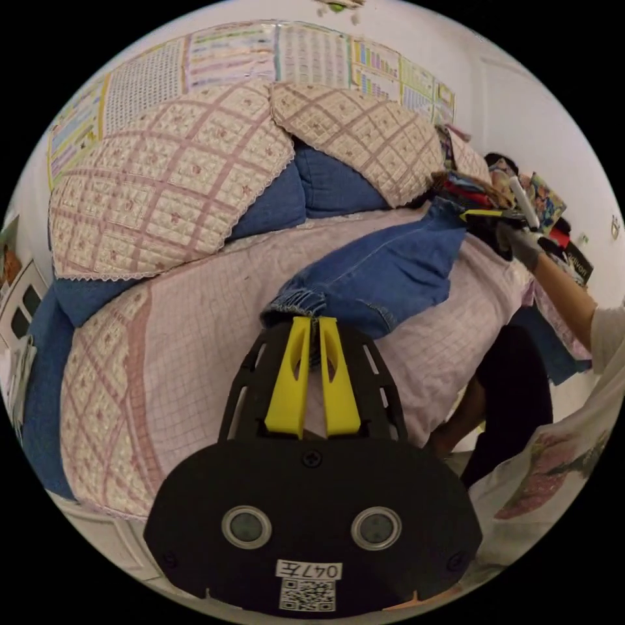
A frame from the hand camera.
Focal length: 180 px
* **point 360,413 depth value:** 7 cm
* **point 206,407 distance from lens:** 26 cm
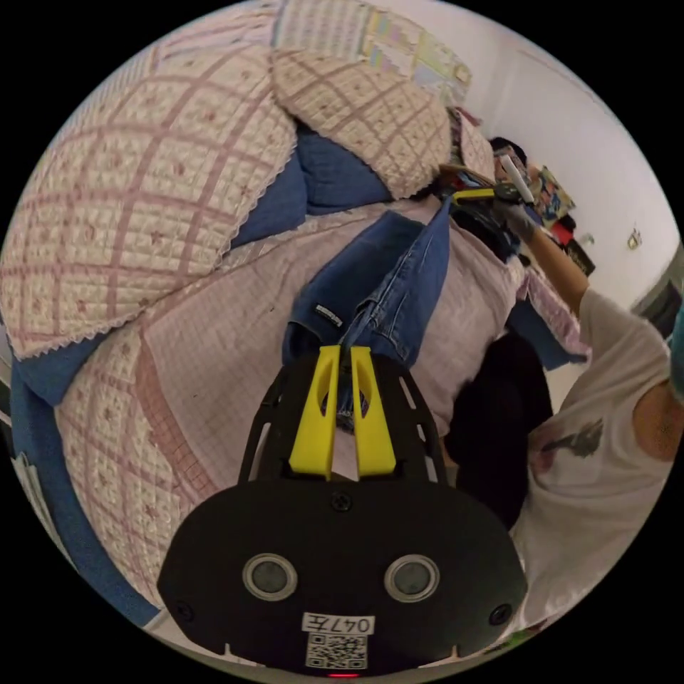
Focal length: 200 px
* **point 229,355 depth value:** 38 cm
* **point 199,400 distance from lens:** 33 cm
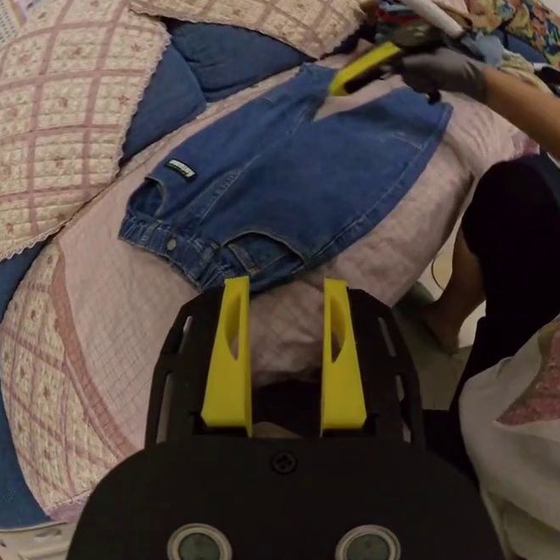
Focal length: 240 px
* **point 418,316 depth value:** 92 cm
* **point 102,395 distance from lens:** 34 cm
